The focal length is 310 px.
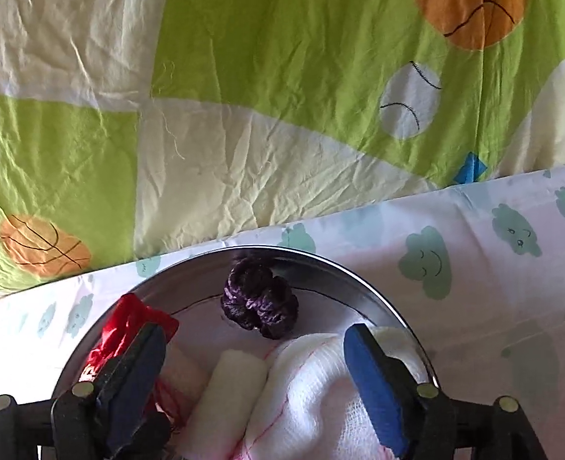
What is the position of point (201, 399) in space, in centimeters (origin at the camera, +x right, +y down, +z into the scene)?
(-4.6, 10.0, 15.6)

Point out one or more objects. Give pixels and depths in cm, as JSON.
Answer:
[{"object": "white cloth", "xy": [300, 412], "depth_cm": 11.6}, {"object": "purple scrunchie", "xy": [260, 303], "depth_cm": 19.8}]

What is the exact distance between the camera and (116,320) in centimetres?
13.2

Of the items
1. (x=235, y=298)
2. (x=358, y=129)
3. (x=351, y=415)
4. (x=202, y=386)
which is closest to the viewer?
(x=351, y=415)

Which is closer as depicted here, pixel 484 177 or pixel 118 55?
pixel 118 55

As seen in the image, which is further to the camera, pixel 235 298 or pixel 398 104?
pixel 398 104

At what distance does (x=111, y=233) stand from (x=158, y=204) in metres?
0.082

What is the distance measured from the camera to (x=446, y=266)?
223mm

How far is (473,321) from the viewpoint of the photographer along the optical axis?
18.4cm

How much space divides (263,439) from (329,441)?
0.107 ft

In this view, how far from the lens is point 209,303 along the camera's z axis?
251mm

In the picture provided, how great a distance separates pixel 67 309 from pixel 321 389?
0.390m

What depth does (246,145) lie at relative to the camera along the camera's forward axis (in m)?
0.270

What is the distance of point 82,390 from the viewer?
0.064 meters

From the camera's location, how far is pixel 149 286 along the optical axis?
0.731ft

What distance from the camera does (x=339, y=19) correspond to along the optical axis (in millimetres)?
189

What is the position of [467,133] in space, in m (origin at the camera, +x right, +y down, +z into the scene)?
(0.180, -0.094, 0.246)

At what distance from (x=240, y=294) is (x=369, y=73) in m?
0.198
